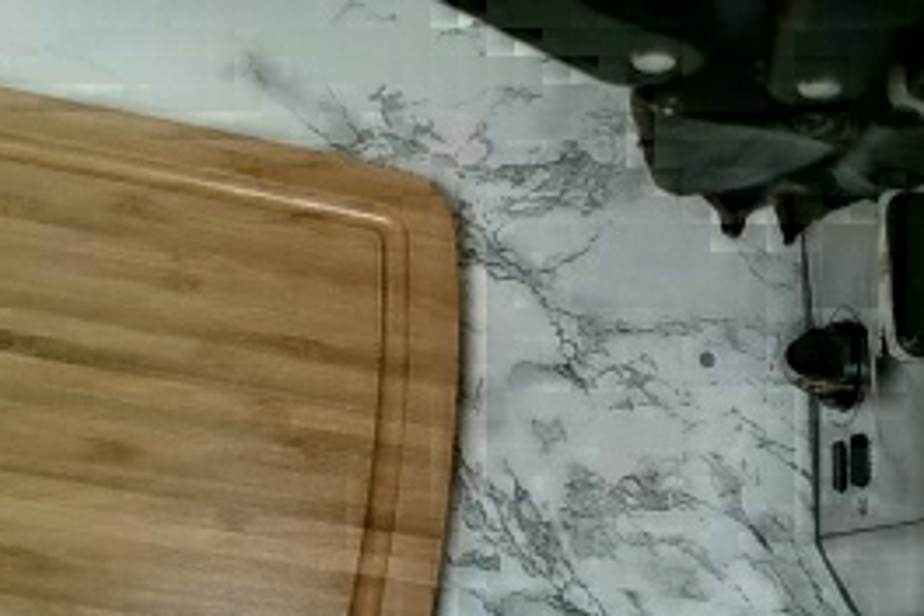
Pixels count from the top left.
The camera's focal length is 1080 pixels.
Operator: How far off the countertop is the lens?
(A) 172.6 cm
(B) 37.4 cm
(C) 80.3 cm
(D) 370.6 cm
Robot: (B)
